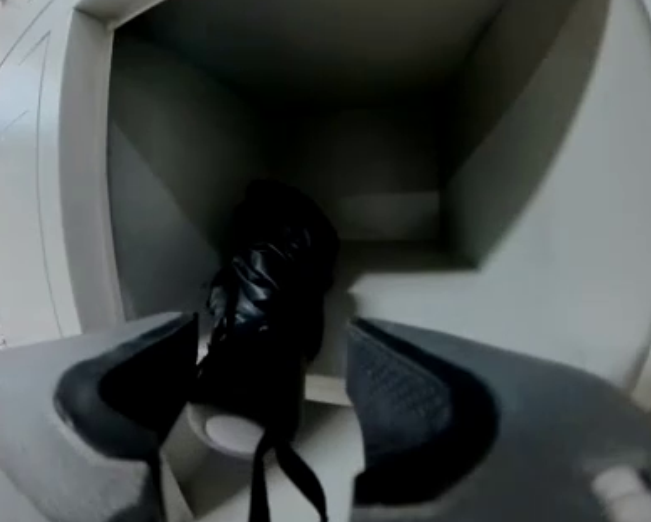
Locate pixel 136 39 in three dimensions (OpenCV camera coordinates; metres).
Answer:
(-0.138, -0.164, 0.109)

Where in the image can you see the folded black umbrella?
(269,272)

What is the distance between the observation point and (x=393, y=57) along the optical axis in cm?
21.0

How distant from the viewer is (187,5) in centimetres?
9.8

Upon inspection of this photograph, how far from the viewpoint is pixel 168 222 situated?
187 millimetres

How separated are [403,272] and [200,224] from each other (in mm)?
233

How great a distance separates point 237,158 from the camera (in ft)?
0.94

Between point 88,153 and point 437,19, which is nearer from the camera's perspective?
point 88,153

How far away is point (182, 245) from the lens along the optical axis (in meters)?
0.21

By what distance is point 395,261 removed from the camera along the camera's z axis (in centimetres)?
35.3

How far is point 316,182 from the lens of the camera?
43.9 centimetres

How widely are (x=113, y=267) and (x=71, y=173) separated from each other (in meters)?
0.06

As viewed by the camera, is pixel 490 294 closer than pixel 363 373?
No

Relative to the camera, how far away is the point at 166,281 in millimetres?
193

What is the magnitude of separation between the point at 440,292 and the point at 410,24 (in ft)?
0.78

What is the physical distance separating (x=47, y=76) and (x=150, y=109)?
0.09 meters

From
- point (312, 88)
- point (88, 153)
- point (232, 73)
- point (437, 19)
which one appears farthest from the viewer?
point (312, 88)

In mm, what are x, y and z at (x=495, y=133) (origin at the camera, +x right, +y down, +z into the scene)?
(168, -108, 209)
